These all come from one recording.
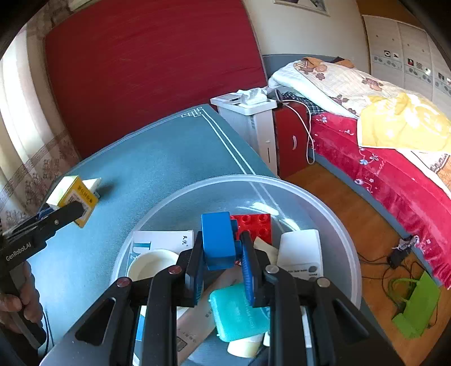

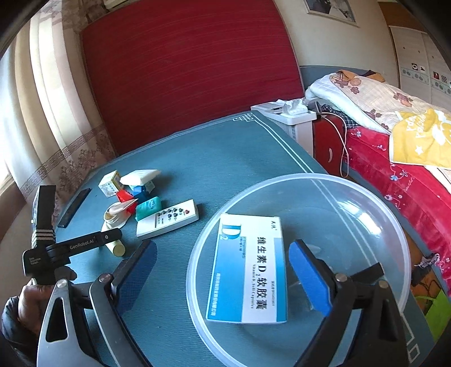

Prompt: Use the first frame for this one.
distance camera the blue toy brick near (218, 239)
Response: About 10.5 centimeters

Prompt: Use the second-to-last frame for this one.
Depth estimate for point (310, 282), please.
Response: About 6.9 centimeters

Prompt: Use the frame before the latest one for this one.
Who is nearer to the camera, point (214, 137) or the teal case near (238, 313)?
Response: The teal case near (238, 313)

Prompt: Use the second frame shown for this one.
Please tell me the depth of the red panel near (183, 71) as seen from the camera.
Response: About 102.0 centimeters

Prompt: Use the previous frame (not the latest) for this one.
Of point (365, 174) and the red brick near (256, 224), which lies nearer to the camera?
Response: The red brick near (256, 224)

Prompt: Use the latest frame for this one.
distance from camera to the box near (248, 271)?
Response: About 13.8 centimeters

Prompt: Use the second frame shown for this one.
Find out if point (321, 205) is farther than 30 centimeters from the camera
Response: No

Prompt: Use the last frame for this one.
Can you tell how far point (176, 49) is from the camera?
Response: About 91.7 centimeters

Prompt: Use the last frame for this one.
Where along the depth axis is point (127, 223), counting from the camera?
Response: About 29.2 centimeters

